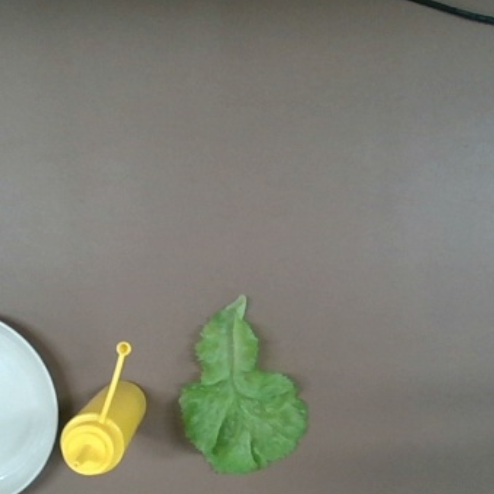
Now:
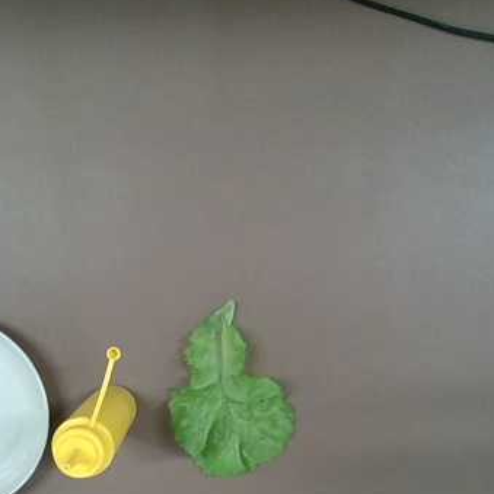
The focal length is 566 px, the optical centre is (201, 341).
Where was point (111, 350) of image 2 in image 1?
[121, 345]
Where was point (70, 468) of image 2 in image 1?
[80, 465]
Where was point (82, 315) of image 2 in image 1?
[91, 310]
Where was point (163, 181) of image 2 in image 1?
[174, 173]
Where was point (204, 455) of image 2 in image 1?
[215, 452]
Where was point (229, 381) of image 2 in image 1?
[241, 376]
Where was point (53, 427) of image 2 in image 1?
[62, 423]
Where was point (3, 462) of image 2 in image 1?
[12, 458]
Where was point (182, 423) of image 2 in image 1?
[193, 419]
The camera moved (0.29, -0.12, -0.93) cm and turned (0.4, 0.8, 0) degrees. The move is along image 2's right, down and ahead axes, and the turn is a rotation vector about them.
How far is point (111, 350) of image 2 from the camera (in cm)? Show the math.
Match in image 1: (121, 345)
Lens distortion: small
With the camera's turn undone = (121, 345) rotated by (-0.4, -0.8, 0) degrees = (113, 349)
Disparity in x = 113 - 111 = 2 px, too small to triangulate
Estimated depth: about 54.5 cm
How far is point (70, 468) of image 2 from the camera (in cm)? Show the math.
Match in image 1: (80, 465)
Lens distortion: small
With the camera's turn undone = (80, 465) rotated by (-0.4, -0.8, 0) degrees = (72, 470)
Disparity in x = 72 - 70 = 2 px, too small to triangulate
Estimated depth: about 41.0 cm
